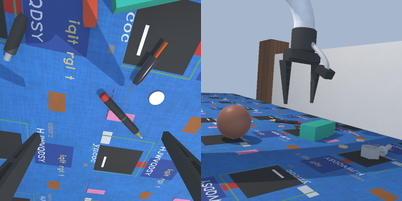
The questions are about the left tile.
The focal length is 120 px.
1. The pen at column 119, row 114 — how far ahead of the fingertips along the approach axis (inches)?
2.0
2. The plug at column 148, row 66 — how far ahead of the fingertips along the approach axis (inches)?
2.1
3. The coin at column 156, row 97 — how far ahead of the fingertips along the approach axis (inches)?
2.4
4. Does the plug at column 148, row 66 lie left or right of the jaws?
right
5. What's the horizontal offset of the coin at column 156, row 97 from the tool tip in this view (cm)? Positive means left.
-7.2
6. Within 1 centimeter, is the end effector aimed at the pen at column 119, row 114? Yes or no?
No
